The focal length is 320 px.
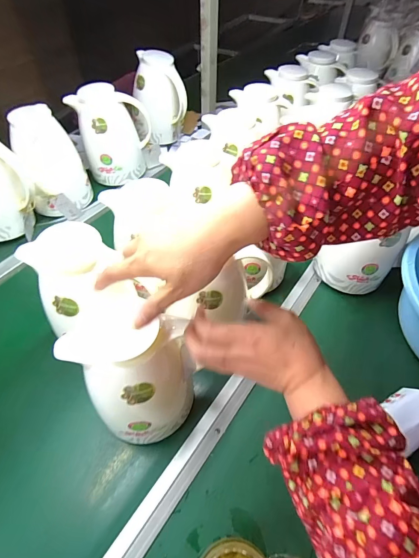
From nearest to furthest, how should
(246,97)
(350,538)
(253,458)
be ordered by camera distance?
(350,538), (253,458), (246,97)

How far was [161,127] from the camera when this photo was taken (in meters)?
1.00

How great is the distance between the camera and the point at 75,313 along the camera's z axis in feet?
1.50

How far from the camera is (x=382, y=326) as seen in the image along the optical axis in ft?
2.01

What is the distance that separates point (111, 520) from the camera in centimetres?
41.9

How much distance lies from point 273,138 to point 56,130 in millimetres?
645

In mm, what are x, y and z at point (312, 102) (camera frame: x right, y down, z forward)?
(269, -458, 846)

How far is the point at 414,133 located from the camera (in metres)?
0.23

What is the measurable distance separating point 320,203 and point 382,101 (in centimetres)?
8.6

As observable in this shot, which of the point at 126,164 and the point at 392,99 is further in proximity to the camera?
the point at 126,164

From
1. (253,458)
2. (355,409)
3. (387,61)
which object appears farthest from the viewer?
(387,61)

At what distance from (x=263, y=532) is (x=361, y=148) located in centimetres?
44.9

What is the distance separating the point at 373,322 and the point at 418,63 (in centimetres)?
130.5

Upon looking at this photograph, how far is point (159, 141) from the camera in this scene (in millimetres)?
1028

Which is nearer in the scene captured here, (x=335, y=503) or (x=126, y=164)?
(x=335, y=503)

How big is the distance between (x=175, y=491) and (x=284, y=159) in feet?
1.45

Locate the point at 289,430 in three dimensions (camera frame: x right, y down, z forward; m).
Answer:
(0.073, 0.138, 0.288)

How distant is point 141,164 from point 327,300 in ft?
2.03

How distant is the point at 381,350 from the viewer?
0.58 metres

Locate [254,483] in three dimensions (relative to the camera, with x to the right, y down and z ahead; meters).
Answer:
(0.063, 0.286, 0.441)

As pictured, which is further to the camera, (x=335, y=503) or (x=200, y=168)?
(x=200, y=168)

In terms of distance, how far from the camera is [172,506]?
42.7cm

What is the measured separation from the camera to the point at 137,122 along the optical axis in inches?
39.01
